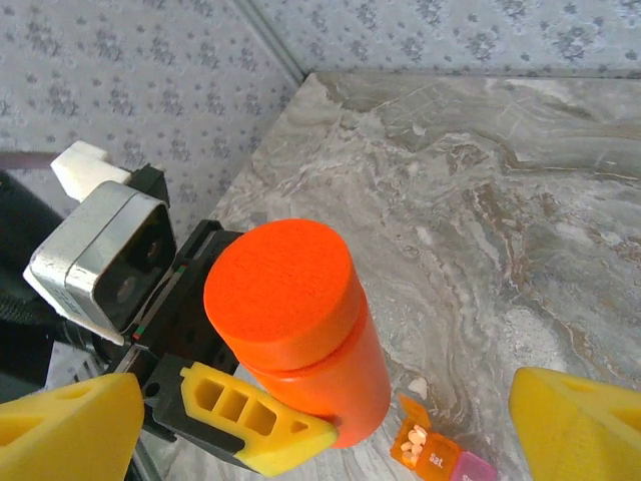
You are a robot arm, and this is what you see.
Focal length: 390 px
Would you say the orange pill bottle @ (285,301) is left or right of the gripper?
From what I can see, left.

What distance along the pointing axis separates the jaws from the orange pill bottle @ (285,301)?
I'd say 3.1 cm.

